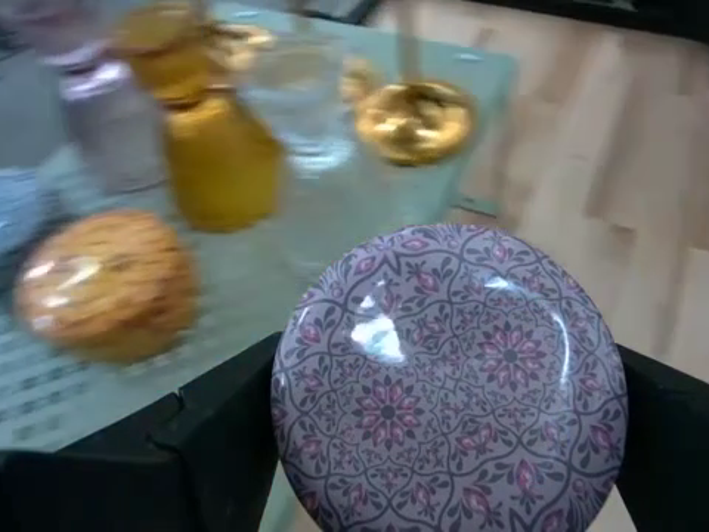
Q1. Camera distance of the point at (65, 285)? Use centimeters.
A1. about 19.4 centimeters

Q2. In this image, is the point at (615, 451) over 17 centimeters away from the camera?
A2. nope

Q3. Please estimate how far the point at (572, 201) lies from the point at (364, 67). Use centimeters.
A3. about 22.3 centimeters

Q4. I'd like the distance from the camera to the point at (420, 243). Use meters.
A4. about 0.087 meters

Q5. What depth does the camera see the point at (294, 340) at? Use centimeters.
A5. about 8.5 centimeters

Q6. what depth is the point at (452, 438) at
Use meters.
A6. about 0.075 meters

